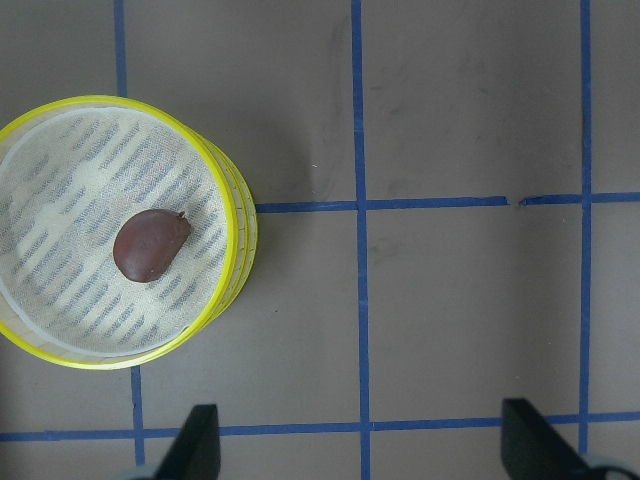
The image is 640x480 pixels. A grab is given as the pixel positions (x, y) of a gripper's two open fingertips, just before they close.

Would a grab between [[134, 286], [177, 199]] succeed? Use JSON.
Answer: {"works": true}

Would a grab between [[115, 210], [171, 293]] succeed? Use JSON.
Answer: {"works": true}

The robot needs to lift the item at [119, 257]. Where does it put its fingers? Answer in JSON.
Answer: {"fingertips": [[118, 219], [188, 261]]}

